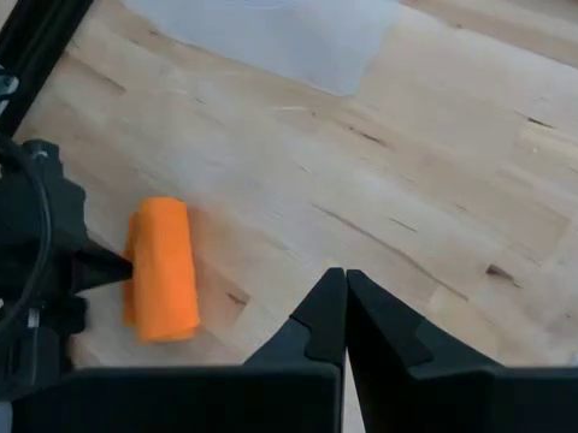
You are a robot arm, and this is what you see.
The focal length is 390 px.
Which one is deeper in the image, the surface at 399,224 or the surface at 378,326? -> the surface at 399,224
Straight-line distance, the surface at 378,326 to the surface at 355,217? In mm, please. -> approximately 224 millimetres
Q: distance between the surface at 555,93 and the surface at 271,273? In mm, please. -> approximately 240 millimetres
